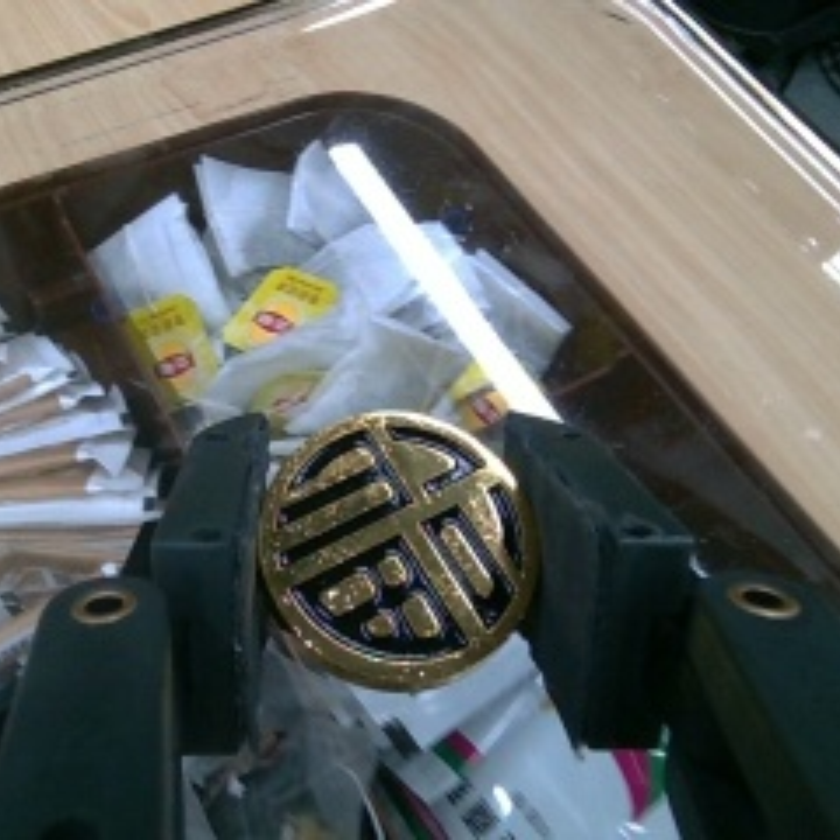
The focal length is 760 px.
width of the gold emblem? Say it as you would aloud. Three centimetres
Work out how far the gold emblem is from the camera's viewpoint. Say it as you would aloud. Nine centimetres
